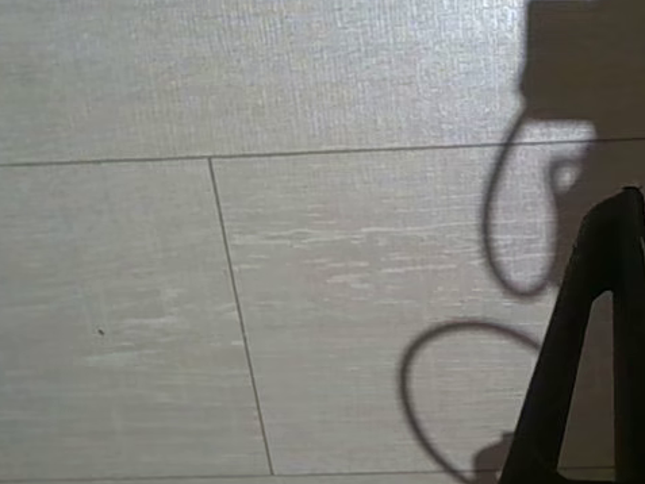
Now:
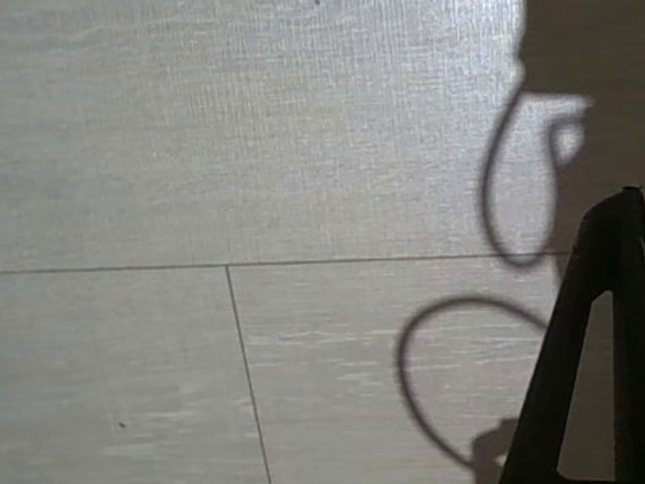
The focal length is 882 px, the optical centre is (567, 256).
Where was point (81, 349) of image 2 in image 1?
[58, 250]
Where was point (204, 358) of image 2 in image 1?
[187, 260]
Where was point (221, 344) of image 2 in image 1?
[203, 243]
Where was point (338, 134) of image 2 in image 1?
[325, 13]
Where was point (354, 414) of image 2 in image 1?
[343, 320]
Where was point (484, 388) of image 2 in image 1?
[479, 291]
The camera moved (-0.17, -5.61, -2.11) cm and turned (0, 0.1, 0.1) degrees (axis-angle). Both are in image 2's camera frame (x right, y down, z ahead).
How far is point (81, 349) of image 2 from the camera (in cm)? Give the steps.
Match in image 1: (58, 250)
Lens distortion: small
Without the rotation = (58, 250) rotated by (0, -0.1, -0.1) degrees = (56, 251)
Parallax in y = 251 - 349 = -98 px
Pixels from centre = 251 - 256 = -5 px
Depth = (focal length × move down - pixels from centre × move ahead) / parallax = (882 × (-5.61) - (-5) × (-2.11)) / (-98) = (-4948.02 - 10.55) / (-98) = -4958.57 / (-98) = 50.6 cm
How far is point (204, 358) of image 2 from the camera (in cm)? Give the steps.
Match in image 1: (187, 260)
Lens distortion: small
Without the rotation = (187, 260) rotated by (0, -0.1, -0.1) degrees = (185, 261)
Parallax in y = 261 - 358 = -97 px
Pixels from centre = 261 - 256 = 5 px
Depth = (focal length × move down - pixels from centre × move ahead) / parallax = (882 × (-5.61) - 5 × (-2.11)) / (-97) = (-4948.02 - (-10.55)) / (-97) = -4937.47 / (-97) = 50.9 cm
